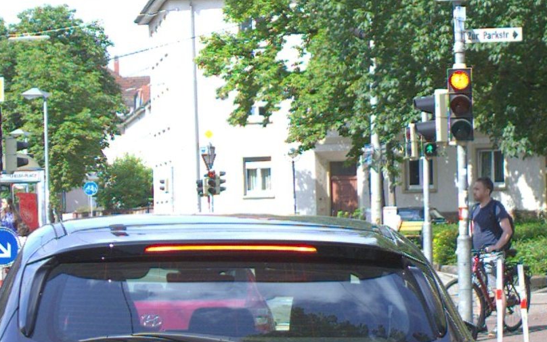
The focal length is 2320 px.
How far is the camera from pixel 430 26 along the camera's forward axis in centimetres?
4545

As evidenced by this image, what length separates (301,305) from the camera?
8236mm

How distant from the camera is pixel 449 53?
45.0m

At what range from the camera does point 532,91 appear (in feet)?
150

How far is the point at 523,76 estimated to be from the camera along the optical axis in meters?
47.5
